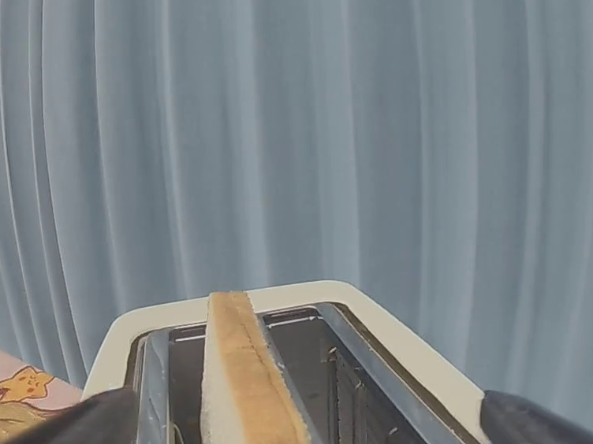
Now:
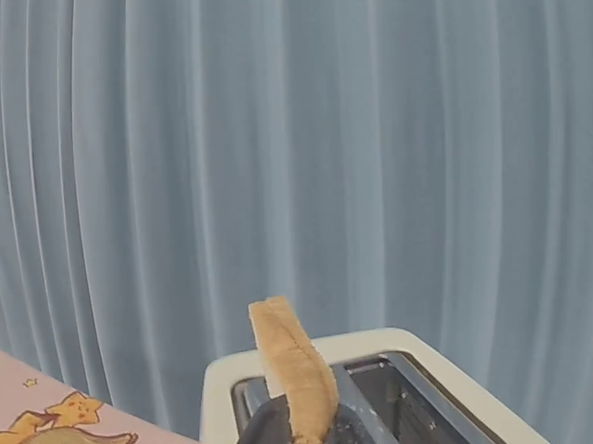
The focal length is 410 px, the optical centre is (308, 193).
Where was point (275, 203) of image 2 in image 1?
[245, 176]
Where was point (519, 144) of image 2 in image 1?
[495, 109]
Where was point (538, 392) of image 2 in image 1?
[520, 368]
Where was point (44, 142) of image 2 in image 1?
[16, 124]
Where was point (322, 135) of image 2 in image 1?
[292, 104]
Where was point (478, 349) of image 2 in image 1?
[456, 323]
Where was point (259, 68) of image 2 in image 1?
[228, 37]
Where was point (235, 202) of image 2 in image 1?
[205, 177]
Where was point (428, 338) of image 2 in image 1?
[405, 314]
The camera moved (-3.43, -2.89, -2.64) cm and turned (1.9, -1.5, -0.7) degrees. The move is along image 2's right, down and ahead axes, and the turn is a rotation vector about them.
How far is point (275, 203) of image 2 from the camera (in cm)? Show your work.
Match in image 1: (245, 176)
Lens distortion: small
With the camera's turn undone = (245, 176) rotated by (-1.9, 1.5, 0.7) degrees = (256, 189)
Disparity in x = 256 - 275 = -19 px
Pixels from centre = 256 - 308 = -52 px
Depth = (focal length × move right - pixels from centre × move ahead) / disparity = (410 × (-3.43) - (-52) × (-2.64)) / (-19) = (-1406.3 - 137.28) / (-19) = -1543.58 / (-19) = 81.2 cm
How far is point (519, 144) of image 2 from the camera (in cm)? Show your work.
Match in image 1: (495, 109)
Lens distortion: too large to triangulate
Depth by eye ≈ 64.4 cm
